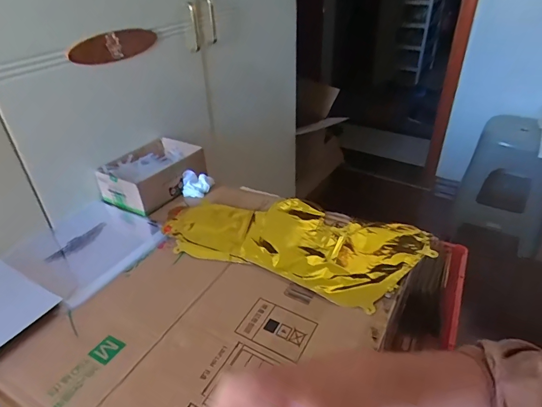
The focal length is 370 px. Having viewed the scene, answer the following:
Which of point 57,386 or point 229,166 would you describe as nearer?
point 57,386

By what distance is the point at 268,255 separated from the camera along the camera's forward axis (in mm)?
596

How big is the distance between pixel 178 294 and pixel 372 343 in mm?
276

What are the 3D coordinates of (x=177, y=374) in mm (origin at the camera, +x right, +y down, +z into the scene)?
(-110, 200, 439)

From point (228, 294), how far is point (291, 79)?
1.04 m

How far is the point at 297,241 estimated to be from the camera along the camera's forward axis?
0.63m

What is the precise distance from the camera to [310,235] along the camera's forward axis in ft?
2.14

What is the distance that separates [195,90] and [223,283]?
0.61m

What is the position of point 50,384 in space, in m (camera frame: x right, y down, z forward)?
(-0.256, 0.210, 0.434)

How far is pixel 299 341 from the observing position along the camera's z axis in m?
0.47

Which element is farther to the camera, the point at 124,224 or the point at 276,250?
the point at 124,224

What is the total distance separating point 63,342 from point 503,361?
49.2 cm

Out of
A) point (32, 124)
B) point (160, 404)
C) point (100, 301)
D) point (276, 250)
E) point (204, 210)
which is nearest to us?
point (160, 404)

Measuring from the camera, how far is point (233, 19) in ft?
4.35

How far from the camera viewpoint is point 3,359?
0.47 metres

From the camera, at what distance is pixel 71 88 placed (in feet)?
2.83

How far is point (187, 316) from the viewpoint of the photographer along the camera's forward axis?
512 mm

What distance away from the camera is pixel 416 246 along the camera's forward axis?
24.04 inches

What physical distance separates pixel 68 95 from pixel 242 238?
574mm

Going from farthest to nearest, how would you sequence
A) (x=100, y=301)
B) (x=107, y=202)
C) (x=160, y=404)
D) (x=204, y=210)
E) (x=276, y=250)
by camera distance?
(x=107, y=202), (x=204, y=210), (x=276, y=250), (x=100, y=301), (x=160, y=404)

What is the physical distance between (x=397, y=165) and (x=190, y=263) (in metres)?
2.28

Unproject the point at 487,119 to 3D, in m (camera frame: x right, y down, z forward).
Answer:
(1.167, -0.451, 2.015)

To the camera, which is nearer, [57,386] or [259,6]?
[57,386]
